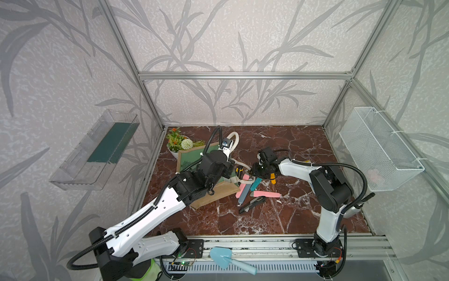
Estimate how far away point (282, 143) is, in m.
1.14
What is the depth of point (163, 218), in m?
0.45
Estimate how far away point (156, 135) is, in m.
1.23
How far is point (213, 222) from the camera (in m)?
0.82
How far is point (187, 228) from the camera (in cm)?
81.0
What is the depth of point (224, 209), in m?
0.86
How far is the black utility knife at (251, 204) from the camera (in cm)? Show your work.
Physical size ~ 15.3 cm
Endpoints: (238, 212), (264, 196)
Size in the image = sqrt((264 - 238)**2 + (212 - 196)**2) = 31 px
Focal length ~ 170 px
Distance = focal length * physical size / size in the image = 170 * 15.3 / 31 = 83.9 cm
